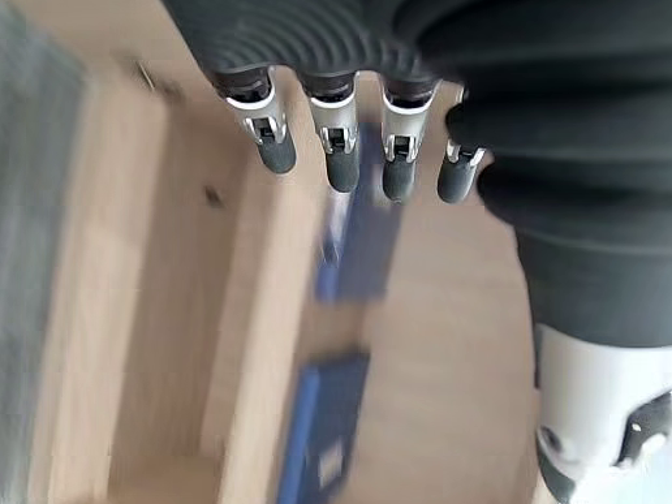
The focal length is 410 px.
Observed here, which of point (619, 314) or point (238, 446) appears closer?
point (619, 314)

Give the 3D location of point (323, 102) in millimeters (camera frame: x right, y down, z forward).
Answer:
(-4, -51, 147)

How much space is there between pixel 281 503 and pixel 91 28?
756mm

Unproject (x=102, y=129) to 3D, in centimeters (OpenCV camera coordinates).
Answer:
(-38.2, -19.8, 72.8)

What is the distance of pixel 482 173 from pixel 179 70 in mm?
687

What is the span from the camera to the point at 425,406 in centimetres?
73.3

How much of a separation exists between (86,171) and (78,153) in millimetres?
29

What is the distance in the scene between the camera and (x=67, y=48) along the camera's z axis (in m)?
0.698

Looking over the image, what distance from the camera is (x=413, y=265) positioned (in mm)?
779

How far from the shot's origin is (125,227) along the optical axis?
2.532 feet

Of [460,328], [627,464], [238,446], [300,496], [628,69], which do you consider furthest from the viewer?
[460,328]

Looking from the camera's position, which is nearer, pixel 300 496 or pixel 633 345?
pixel 633 345

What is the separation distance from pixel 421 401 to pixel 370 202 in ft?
1.262

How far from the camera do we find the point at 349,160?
0.191m

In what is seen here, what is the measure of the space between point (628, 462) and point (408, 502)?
76.9 centimetres

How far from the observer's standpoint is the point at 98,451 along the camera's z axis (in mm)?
763

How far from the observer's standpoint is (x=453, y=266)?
74.0 cm

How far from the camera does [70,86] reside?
73.4 centimetres

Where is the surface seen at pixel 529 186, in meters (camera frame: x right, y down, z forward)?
(0.030, -0.010, 0.062)

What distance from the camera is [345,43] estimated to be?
0.247 feet

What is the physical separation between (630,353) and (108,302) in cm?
83.4

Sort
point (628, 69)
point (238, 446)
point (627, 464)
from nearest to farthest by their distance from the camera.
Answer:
1. point (628, 69)
2. point (627, 464)
3. point (238, 446)
